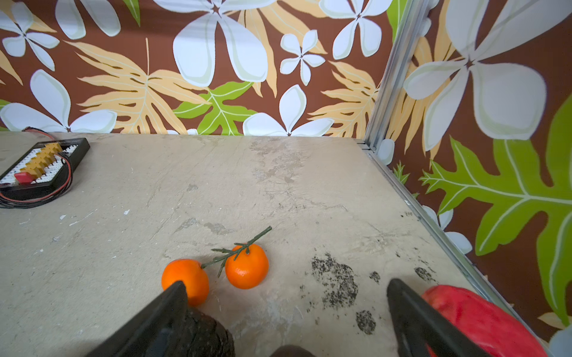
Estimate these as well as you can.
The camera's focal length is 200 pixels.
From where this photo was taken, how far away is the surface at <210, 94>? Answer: 44.7 cm.
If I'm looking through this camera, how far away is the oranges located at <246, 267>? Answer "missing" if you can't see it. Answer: 19.2 cm.
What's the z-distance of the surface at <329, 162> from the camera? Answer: 40.5 cm.
